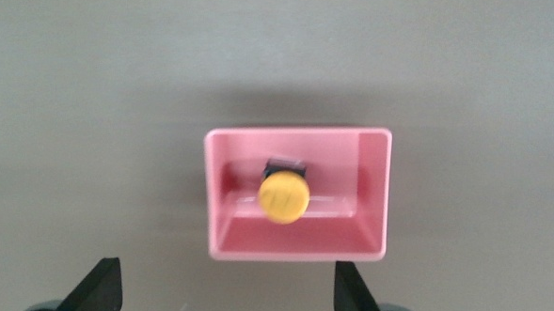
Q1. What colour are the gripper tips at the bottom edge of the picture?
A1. The gripper tips are black.

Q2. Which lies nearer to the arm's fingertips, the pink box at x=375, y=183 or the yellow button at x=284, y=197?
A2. the yellow button

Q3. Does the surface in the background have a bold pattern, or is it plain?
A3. The surface is plain, with no bold pattern on it.

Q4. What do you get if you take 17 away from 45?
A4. Taking 17 away from 45 leaves 28.

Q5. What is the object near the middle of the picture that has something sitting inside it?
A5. A rectangular pink container

